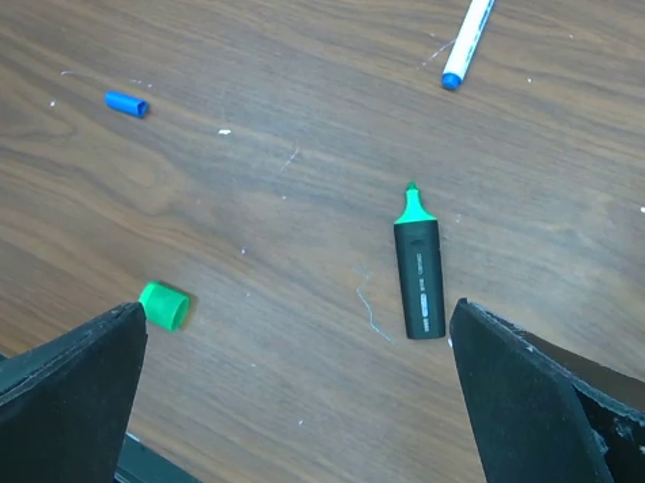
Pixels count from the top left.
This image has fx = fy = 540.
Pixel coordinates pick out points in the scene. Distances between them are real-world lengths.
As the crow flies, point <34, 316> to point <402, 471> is 11.5 inches.
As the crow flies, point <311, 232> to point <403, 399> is 4.9 inches.
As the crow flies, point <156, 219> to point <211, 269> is 2.3 inches.
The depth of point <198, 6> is 15.8 inches.
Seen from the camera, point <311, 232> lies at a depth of 14.3 inches.
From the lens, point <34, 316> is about 15.7 inches away.
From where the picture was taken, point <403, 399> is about 13.4 inches away.
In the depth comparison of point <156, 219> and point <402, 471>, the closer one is point <402, 471>.
